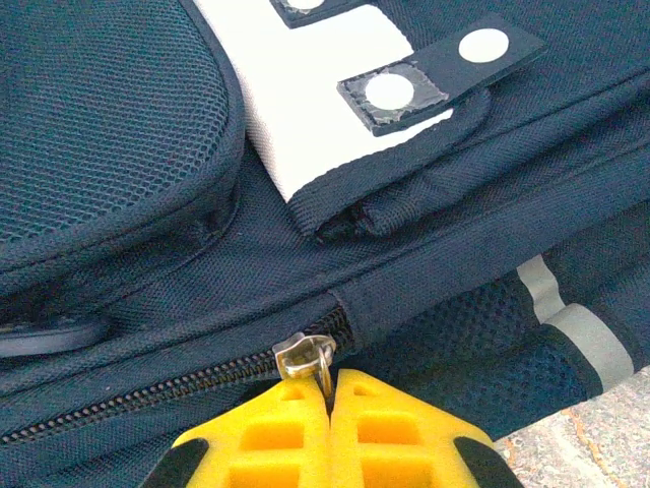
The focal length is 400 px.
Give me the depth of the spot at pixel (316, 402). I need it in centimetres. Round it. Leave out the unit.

8

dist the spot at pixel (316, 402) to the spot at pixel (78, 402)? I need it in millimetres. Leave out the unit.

60

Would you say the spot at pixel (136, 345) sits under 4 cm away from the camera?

No.

